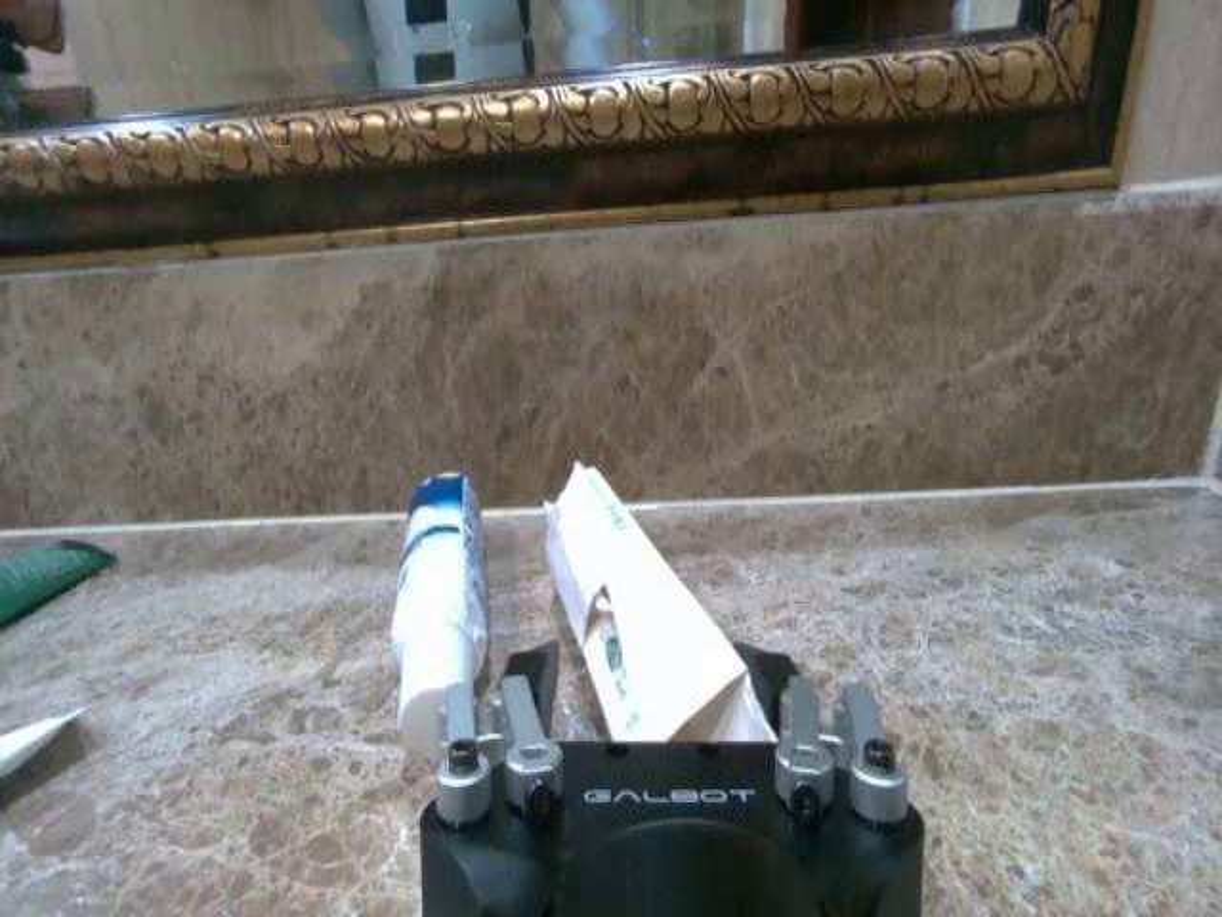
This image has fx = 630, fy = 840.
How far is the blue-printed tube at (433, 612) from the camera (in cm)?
25.1
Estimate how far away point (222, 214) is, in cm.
34.4
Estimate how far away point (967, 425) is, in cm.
35.3
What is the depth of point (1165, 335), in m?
0.34
